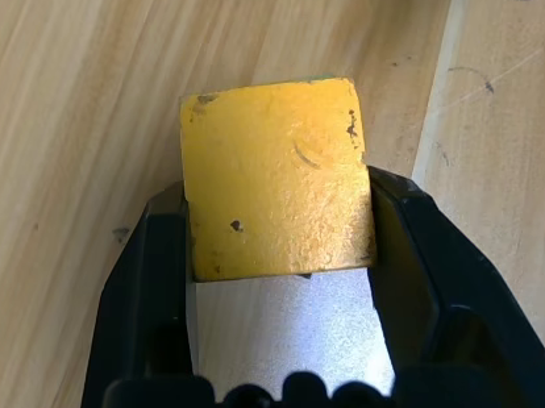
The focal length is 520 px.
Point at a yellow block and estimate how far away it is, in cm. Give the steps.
Position in the image: (275, 173)
Edge pixels: (266, 86), (286, 275)
Size in pixels = √((286 − 266)² + (275 − 86)²) = 190 px
Real size ≈ 4.1 cm
Distance = focal length × real size / size in pixels = 520 × 4.1 / 190 = 11.2 cm
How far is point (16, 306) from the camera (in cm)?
22.1
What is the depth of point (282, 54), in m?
0.244
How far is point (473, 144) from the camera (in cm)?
22.9
